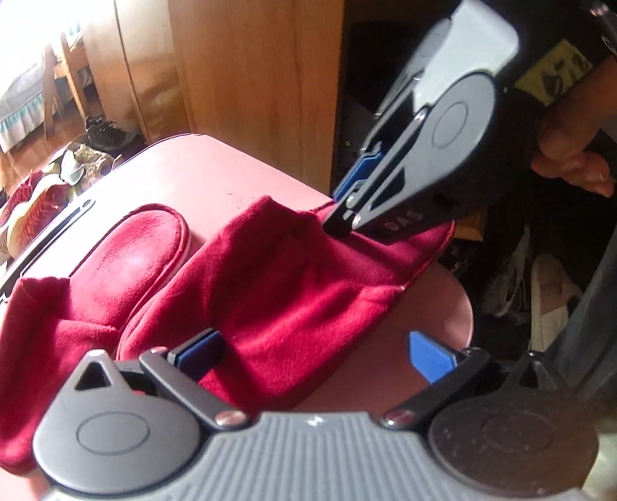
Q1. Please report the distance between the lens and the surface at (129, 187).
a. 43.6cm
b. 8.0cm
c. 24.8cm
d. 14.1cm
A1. c

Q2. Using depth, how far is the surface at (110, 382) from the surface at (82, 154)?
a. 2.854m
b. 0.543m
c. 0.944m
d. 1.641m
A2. c

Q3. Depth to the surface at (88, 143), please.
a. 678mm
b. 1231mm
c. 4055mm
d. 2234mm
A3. a

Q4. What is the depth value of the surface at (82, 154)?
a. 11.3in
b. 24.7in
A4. b

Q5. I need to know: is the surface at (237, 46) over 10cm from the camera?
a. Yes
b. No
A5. a

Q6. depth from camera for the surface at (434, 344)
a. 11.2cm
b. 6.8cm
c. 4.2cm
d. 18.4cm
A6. a

